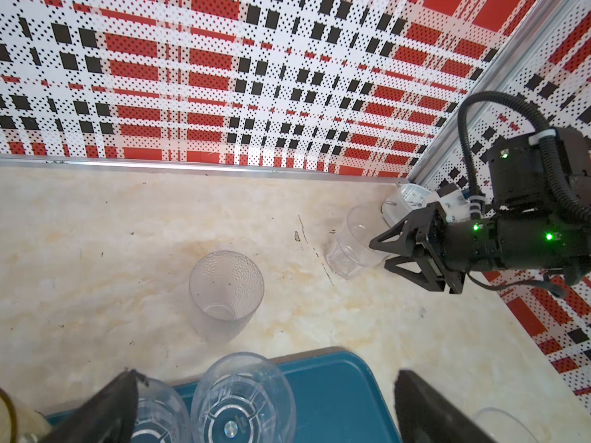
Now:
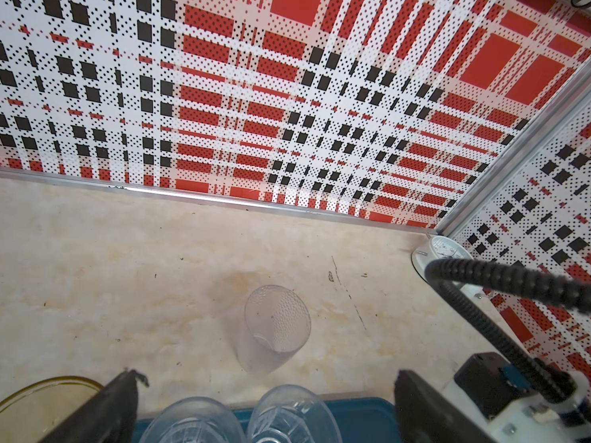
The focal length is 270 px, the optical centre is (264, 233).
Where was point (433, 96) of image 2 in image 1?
[395, 28]
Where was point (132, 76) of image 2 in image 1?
[42, 25]
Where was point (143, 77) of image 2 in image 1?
[55, 26]
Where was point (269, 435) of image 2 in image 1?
[230, 402]
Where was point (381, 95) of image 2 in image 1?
[338, 31]
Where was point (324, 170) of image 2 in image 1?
[287, 124]
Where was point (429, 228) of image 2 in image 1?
[401, 177]
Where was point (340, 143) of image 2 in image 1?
[300, 92]
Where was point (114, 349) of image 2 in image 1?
[57, 336]
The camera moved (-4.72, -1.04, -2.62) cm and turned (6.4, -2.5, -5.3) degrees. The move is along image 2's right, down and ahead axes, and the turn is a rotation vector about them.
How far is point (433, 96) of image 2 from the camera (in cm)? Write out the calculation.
Same point in image 1: (395, 28)
Lens distortion: small, but non-square pixels can throw off triangulation
Depth by eye ~ 51.1 cm
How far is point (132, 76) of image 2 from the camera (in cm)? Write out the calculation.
Same point in image 1: (42, 25)
Lens distortion: small, but non-square pixels can throw off triangulation
Depth by eye ~ 42.0 cm
